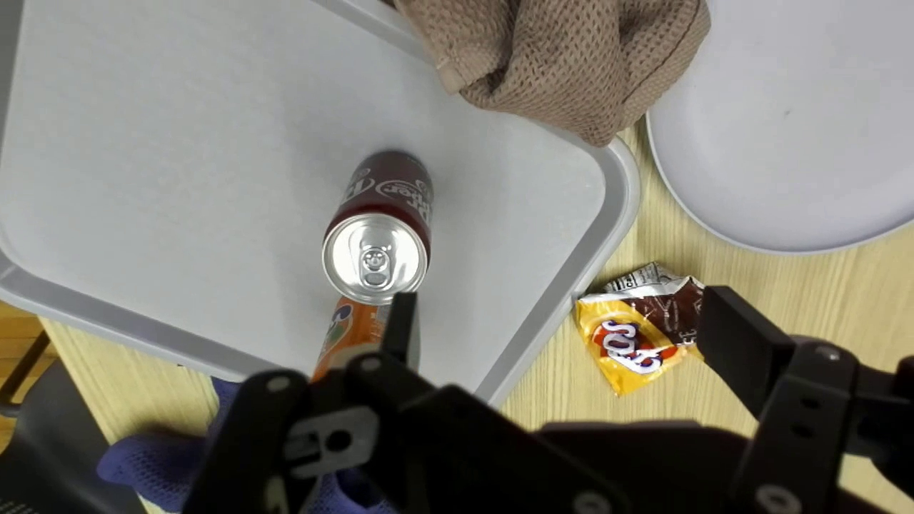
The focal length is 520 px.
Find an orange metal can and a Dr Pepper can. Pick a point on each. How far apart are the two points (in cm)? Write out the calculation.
Orange metal can: at (360, 329), depth ~ 34.0 cm
Dr Pepper can: at (375, 255), depth ~ 26.1 cm
Gap across the image ~ 5.4 cm
Depth gap = 34.0 - 26.1 = 7.9 cm
Total distance = sqrt(gap across the image**2 + depth gap**2) = sqrt(5.4**2 + 7.9**2) = 9.6 cm
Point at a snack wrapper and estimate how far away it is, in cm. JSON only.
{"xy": [636, 320], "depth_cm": 39.0}
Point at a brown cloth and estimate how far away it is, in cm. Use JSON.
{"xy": [569, 63], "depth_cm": 24.9}
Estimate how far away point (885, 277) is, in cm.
41.3
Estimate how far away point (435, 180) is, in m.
0.360
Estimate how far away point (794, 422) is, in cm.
8.4
